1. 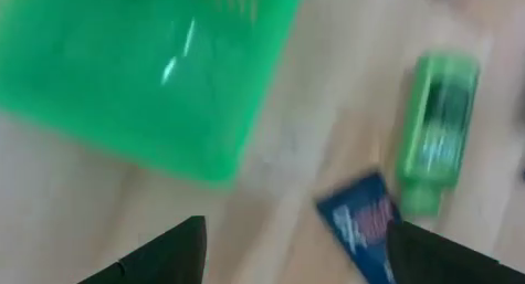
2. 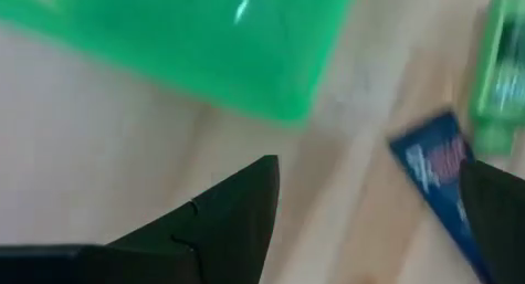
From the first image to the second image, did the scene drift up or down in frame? up
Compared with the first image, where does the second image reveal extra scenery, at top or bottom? bottom
